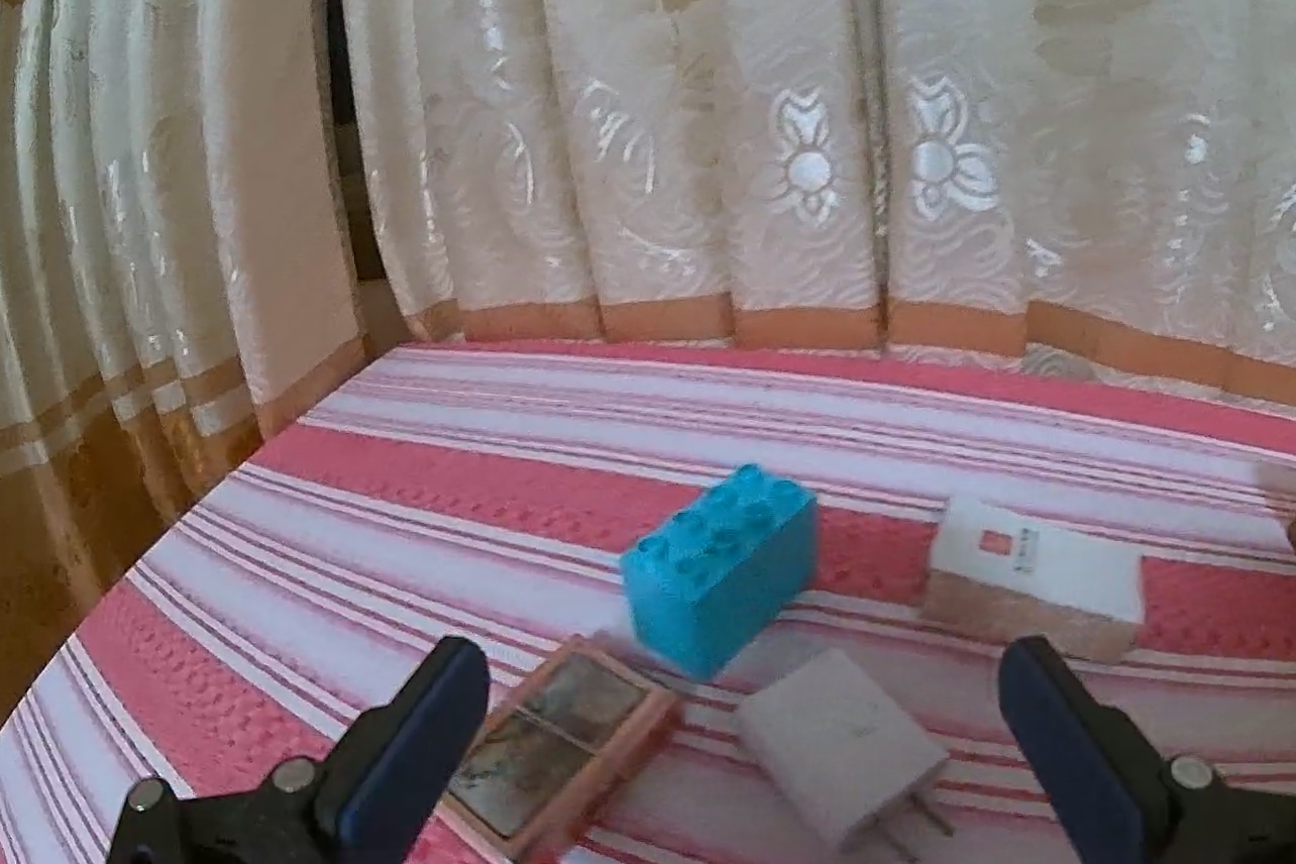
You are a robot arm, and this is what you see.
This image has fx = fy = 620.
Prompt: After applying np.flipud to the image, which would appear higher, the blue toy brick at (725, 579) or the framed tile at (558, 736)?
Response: The framed tile.

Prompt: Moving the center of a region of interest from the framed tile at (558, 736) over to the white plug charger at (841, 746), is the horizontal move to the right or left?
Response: Right.

